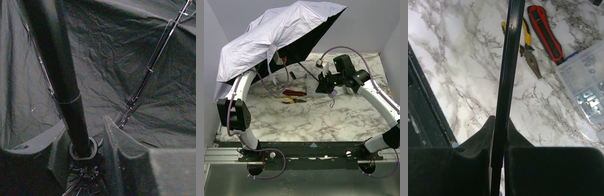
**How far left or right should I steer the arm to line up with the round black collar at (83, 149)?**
1 mm to the left

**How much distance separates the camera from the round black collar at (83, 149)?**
104 mm

